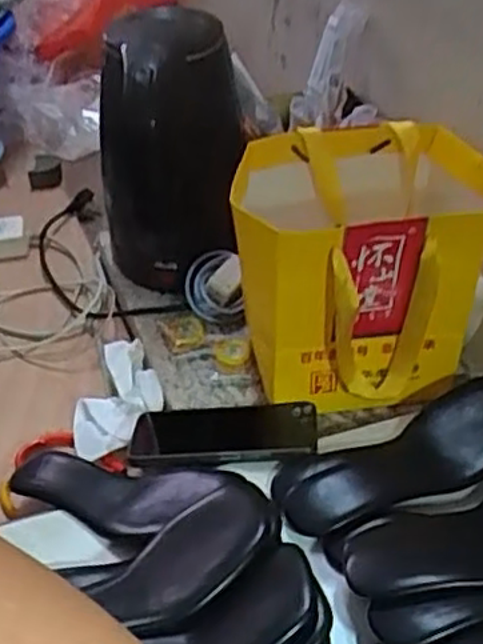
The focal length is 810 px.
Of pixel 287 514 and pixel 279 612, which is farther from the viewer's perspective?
pixel 287 514

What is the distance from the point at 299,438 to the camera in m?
0.69

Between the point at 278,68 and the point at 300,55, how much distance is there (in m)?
0.06

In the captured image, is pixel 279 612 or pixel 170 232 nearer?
pixel 279 612

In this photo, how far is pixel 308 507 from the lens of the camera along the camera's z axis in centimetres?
62.4

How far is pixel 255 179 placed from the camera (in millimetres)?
734

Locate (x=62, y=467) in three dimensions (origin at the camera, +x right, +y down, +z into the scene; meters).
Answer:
(-0.154, 0.124, 0.678)

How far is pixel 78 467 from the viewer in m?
0.67

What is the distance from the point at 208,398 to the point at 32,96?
2.325 ft

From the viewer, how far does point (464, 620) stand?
1.638 ft

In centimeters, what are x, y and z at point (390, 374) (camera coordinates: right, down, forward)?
(12.8, 4.6, 70.1)

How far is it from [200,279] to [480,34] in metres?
0.33

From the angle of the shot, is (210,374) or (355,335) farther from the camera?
(210,374)

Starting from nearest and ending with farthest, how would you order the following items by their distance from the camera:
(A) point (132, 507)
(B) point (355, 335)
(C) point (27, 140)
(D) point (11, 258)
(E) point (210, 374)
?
1. (A) point (132, 507)
2. (B) point (355, 335)
3. (E) point (210, 374)
4. (D) point (11, 258)
5. (C) point (27, 140)

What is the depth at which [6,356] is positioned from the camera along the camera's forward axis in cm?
86.3

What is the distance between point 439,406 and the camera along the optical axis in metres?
0.69

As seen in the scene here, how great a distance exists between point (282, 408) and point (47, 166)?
565 mm

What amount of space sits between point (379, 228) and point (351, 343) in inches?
4.20

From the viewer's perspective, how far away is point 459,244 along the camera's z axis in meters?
0.65

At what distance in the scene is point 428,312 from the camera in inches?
26.59

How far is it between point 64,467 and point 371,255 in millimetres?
309

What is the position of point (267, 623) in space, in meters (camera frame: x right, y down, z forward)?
(0.017, 0.191, 0.493)

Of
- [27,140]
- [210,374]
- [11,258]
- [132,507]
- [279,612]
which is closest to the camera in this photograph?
[279,612]
